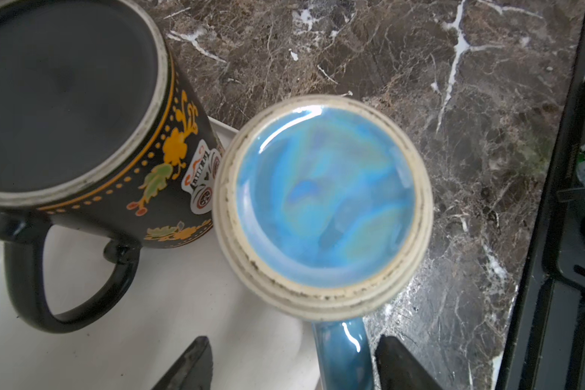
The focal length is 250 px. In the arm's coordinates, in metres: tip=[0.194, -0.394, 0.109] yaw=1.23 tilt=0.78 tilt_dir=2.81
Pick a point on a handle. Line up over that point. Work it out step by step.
Handle: at (340, 338)
Where the gripper would land: (294, 326)
Error right in the picture ≈ 0.017 m
Error up in the picture ≈ 0.006 m (measured parallel to the ground, though from here the point appears below the landing spot)
Picture right, in the arm's axes = (cos(yaw), sin(yaw)) = (cos(1.23), sin(1.23)) = (0.334, 0.942)
Picture up, in the arm's axes = (-sin(yaw), cos(yaw)) = (-0.942, 0.334)
Move = error right · picture right + error up · picture up = 0.017 · (0.334, 0.942) + 0.006 · (-0.942, 0.334) = (0.000, 0.018) m
Goal = tip + move = (0.194, -0.394) + (0.000, 0.018) = (0.194, -0.376) m
Length of the move = √(0.000² + 0.018²) = 0.018 m
Lined up already (within 0.02 m)? 0.018 < 0.02, so yes
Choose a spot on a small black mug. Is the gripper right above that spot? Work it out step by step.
Small black mug: at (79, 139)
Where the gripper would land: (294, 326)
Error right in the picture ≈ -0.085 m
Error up in the picture ≈ 0.075 m
Picture right, in the arm's axes = (cos(yaw), sin(yaw)) = (cos(1.23), sin(1.23)) = (0.334, 0.942)
Picture up, in the arm's axes = (-sin(yaw), cos(yaw)) = (-0.942, 0.334)
Move = error right · picture right + error up · picture up = -0.085 · (0.334, 0.942) + 0.075 · (-0.942, 0.334) = (-0.099, -0.055) m
Goal = tip + move = (0.194, -0.394) + (-0.099, -0.055) = (0.095, -0.449) m
Length of the move = √((-0.099)² + (-0.055)²) = 0.113 m
Lined up (within 0.02 m)? 0.113 ≥ 0.02, so no
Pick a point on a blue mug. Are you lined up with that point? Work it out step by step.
Blue mug: at (322, 203)
Where the gripper would land: (294, 326)
Error right in the picture ≈ 0.010 m
Error up in the picture ≈ 0.049 m
Picture right, in the arm's axes = (cos(yaw), sin(yaw)) = (cos(1.23), sin(1.23)) = (0.334, 0.942)
Picture up, in the arm's axes = (-sin(yaw), cos(yaw)) = (-0.942, 0.334)
Move = error right · picture right + error up · picture up = 0.010 · (0.334, 0.942) + 0.049 · (-0.942, 0.334) = (-0.043, 0.026) m
Goal = tip + move = (0.194, -0.394) + (-0.043, 0.026) = (0.151, -0.368) m
Length of the move = √((-0.043)² + 0.026²) = 0.050 m
Lined up (within 0.02 m)? 0.050 ≥ 0.02, so no
